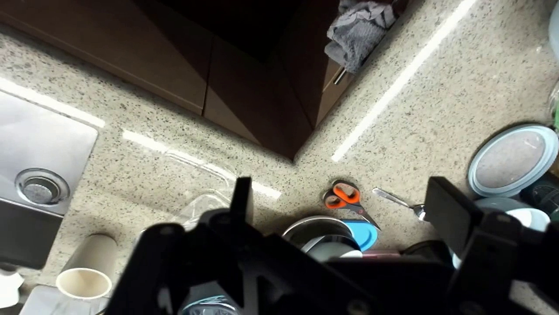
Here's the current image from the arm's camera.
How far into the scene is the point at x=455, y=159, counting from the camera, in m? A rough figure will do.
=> 0.67 meters
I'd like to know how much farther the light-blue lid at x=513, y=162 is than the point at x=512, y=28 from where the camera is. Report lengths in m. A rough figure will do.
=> 0.17 meters
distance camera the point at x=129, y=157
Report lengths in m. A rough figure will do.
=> 0.56 meters
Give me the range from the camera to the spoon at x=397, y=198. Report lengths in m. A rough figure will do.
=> 0.71 meters
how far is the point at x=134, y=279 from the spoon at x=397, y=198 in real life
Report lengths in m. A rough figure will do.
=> 0.69 meters
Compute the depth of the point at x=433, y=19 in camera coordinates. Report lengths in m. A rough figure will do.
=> 0.50 meters
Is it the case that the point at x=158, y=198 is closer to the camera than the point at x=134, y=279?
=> no
